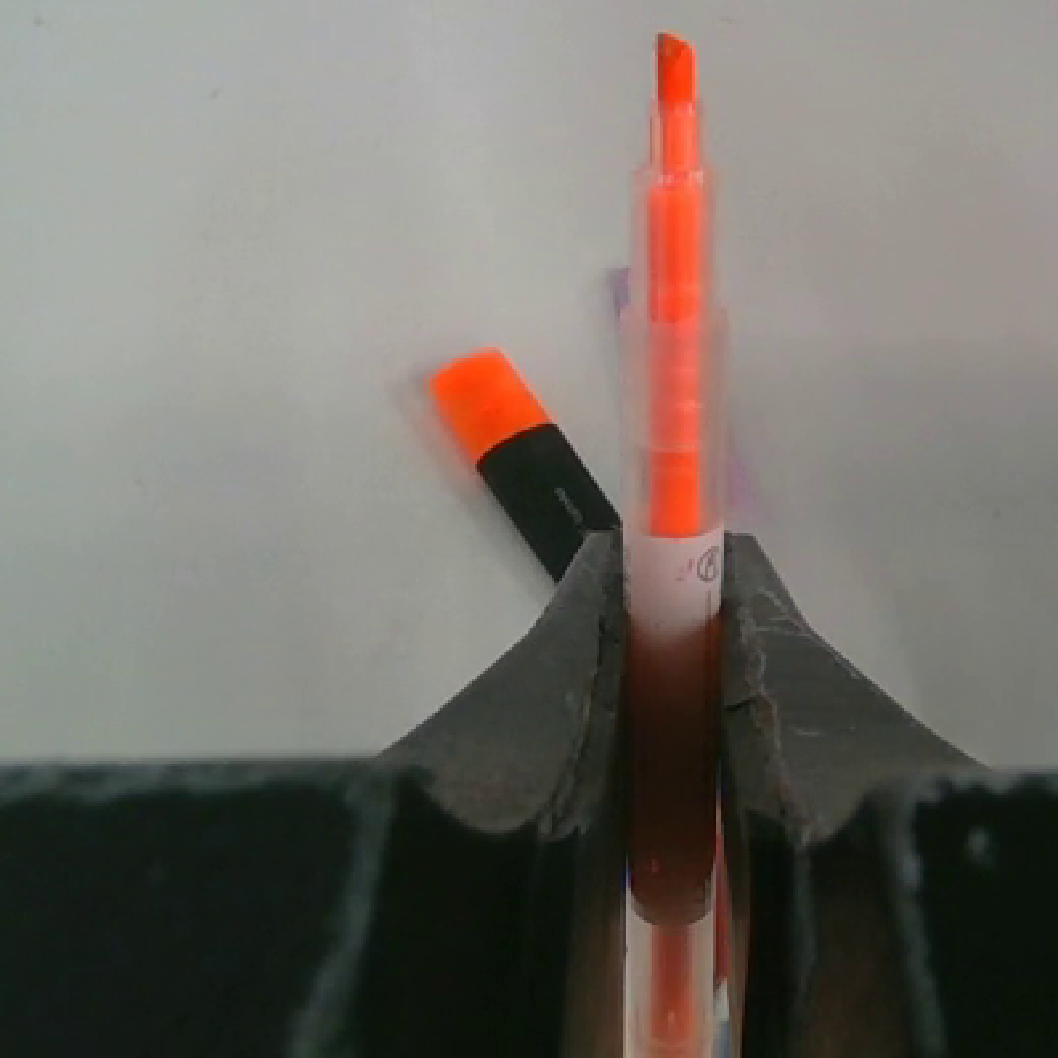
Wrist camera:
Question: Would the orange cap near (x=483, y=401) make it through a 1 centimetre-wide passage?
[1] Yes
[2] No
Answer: [2]

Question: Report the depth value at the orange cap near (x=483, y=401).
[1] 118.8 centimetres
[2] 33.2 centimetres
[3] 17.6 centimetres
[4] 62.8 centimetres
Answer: [2]

